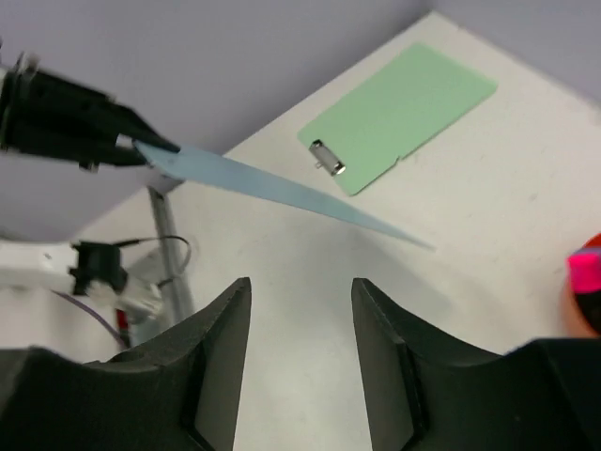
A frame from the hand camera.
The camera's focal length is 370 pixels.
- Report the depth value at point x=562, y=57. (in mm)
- 529 millimetres
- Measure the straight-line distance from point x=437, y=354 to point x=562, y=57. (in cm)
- 63.7 centimetres
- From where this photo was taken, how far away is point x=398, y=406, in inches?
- 3.0 inches
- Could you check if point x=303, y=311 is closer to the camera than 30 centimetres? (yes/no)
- No
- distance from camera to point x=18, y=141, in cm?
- 28.3 centimetres
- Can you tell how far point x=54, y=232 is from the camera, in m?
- 0.857 metres
